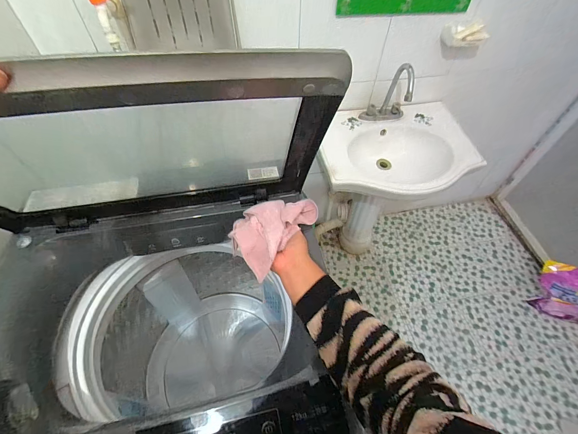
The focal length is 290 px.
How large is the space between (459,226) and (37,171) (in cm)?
197.1

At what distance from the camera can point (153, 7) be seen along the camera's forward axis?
0.74 meters

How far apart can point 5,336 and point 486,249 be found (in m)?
2.02

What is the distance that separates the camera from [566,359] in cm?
132.3

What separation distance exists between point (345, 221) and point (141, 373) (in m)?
1.13

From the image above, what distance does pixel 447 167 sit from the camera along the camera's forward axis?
3.373 feet

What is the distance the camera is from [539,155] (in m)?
1.67

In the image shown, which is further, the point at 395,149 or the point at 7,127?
the point at 395,149

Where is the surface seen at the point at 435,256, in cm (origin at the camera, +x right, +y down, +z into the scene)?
(83.9, 22.4, 163.1)

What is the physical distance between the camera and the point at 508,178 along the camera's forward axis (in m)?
1.76

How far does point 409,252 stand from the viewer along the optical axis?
1.65 meters

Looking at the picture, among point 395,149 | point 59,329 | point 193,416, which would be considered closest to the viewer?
point 193,416

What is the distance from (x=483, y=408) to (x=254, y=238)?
1.37 m

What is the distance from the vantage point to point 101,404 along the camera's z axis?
0.51 meters

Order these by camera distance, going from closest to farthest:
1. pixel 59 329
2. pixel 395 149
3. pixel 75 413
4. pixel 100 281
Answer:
pixel 75 413 → pixel 59 329 → pixel 100 281 → pixel 395 149

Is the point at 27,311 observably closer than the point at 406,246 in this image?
Yes

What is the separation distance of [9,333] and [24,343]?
2.7 centimetres

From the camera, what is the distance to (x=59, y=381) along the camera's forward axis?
0.49 metres

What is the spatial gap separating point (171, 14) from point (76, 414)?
36.11 inches

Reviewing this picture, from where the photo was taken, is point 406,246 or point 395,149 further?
point 406,246

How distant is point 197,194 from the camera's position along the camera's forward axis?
603 mm

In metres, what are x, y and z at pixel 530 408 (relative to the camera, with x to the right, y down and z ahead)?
(1.014, 0.804, 1.197)

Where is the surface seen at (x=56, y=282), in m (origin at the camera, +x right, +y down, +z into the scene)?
(-0.449, 0.127, 0.550)
